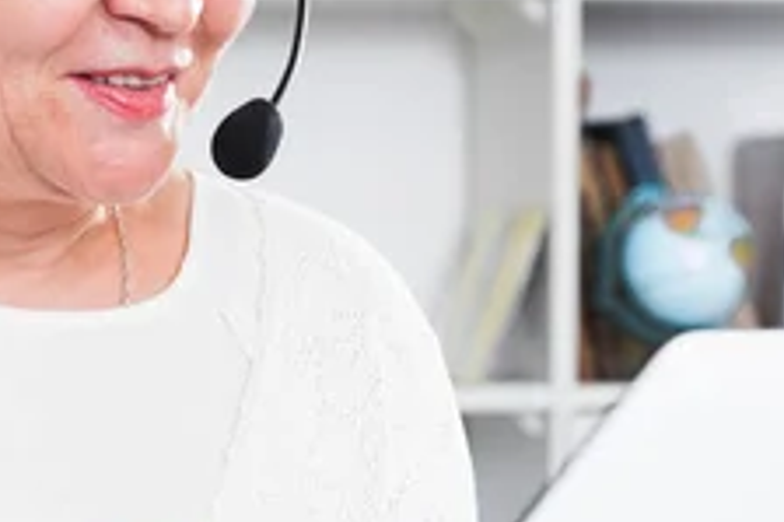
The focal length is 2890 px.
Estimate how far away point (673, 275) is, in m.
2.812
